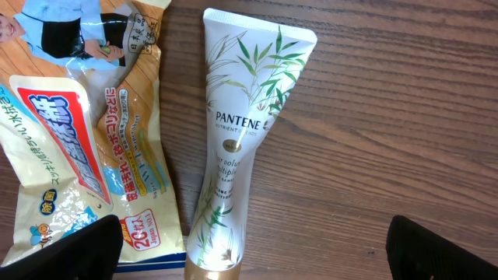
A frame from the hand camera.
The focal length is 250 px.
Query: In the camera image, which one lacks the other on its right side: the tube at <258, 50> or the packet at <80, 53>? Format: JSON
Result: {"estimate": "the tube"}
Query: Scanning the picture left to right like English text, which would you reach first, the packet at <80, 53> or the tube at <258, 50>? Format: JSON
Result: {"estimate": "the packet"}
